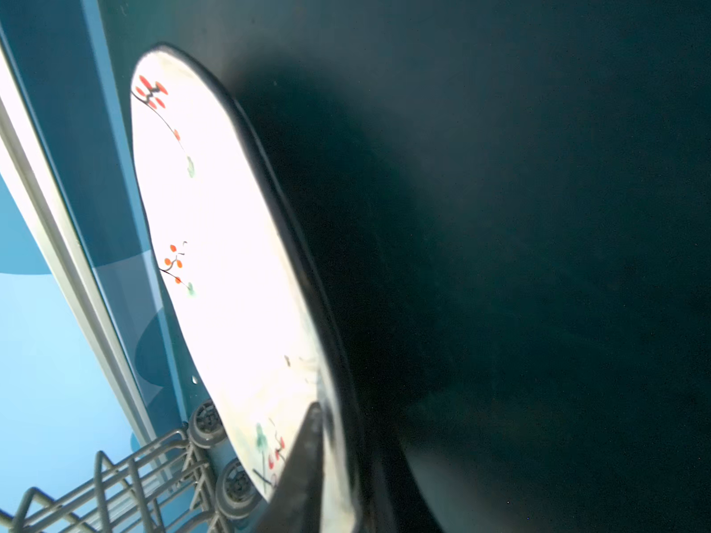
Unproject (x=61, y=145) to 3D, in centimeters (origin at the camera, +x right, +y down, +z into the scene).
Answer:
(-26.3, -10.1, 24.4)

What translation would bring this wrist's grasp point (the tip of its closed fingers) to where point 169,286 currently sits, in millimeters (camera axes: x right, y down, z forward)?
(-111, -32, 86)

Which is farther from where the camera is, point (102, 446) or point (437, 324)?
point (102, 446)

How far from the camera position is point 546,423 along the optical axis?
0.190ft

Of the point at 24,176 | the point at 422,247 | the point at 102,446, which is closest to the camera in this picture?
the point at 422,247

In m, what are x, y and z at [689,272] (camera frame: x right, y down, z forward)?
(0.040, 0.001, 0.038)

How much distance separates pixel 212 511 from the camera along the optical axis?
22.0cm

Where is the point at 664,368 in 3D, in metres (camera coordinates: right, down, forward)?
(0.041, 0.013, 0.043)

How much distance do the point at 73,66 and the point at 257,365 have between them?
0.289 m

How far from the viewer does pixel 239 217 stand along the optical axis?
0.357ft

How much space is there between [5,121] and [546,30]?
0.341 metres

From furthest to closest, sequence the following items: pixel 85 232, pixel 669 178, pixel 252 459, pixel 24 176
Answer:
pixel 85 232
pixel 24 176
pixel 252 459
pixel 669 178

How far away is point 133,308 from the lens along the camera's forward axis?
416 mm

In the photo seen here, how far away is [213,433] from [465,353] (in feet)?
0.810

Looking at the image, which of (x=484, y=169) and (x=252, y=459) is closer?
(x=484, y=169)

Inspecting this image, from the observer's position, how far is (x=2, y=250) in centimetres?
29.3

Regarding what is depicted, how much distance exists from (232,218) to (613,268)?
111mm

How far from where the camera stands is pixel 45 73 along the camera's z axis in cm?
21.1

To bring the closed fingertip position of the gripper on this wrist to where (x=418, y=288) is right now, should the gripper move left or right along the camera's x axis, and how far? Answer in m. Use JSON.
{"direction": "right", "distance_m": 0.021}

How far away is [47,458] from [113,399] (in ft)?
0.454

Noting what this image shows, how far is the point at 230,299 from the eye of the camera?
14.5 centimetres

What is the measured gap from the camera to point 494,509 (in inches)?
2.92

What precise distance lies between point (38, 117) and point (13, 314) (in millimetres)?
259

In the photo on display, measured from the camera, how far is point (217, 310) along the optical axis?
0.523 ft

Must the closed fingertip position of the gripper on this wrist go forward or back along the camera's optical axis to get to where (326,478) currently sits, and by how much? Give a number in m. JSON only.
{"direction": "back", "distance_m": 0.017}

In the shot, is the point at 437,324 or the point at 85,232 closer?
the point at 437,324

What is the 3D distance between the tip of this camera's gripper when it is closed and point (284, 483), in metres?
0.036
